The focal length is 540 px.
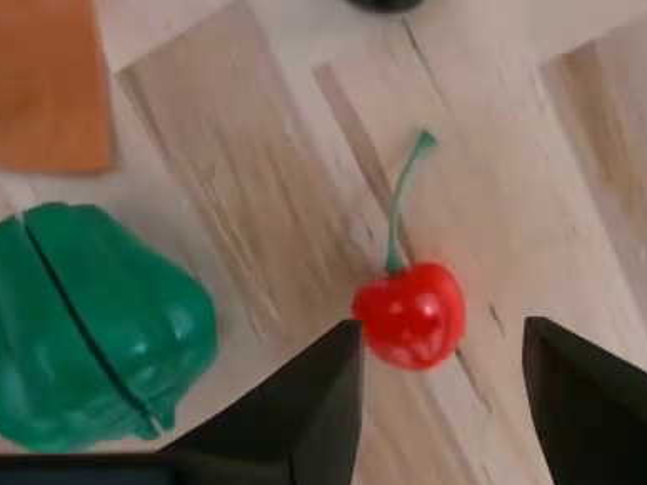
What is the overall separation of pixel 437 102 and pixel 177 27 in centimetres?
6.4

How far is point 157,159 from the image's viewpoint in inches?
5.62

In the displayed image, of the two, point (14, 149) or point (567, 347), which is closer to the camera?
point (567, 347)

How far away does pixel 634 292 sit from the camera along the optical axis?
4.90 inches

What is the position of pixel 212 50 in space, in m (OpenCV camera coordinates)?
(-0.026, -0.045, 0.132)

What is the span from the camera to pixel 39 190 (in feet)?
0.50

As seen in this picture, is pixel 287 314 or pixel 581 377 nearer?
pixel 581 377

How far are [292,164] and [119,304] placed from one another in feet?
0.16

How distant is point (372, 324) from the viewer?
0.405 feet

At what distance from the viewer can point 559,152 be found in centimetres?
12.0

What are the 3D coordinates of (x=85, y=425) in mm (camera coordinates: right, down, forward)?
(-49, 38, 119)

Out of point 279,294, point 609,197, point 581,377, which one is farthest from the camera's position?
point 279,294

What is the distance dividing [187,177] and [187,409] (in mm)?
68

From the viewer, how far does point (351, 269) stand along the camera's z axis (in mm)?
139

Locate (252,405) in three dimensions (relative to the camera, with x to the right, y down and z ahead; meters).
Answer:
(-0.009, 0.021, 0.070)

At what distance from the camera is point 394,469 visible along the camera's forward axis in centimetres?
15.3

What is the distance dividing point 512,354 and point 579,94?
2.63 inches

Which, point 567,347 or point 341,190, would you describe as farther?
point 341,190

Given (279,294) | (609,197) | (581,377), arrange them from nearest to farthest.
(581,377), (609,197), (279,294)

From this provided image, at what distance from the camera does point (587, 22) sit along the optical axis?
0.11 m

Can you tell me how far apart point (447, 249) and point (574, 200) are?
33mm

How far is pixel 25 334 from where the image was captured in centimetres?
11.6
